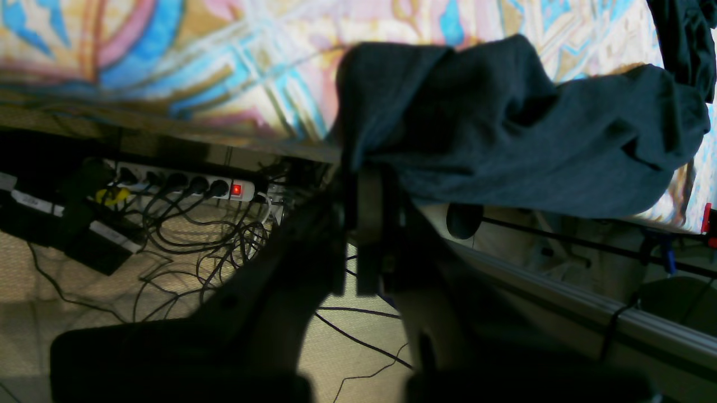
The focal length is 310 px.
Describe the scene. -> A dark, crumpled piece of fabric lies on a brightly patterned surface, with another dark piece at the top right corner. Below the surface's edge, a power strip with plugs and a tangle of black cables can be seen near a tan floor. Dark, blurry parts of the gripper fill the lower middle of the view.
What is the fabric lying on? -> It is lying on a surface with a colorful, swirling pattern.
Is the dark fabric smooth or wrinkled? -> Wrinkled
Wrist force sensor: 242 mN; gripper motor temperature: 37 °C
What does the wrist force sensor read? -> The wrist force sensor reads 242 mN.
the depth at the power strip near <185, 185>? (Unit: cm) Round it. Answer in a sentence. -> The estimated depth of the power strip near <185, 185> from the camera is 67 cm.
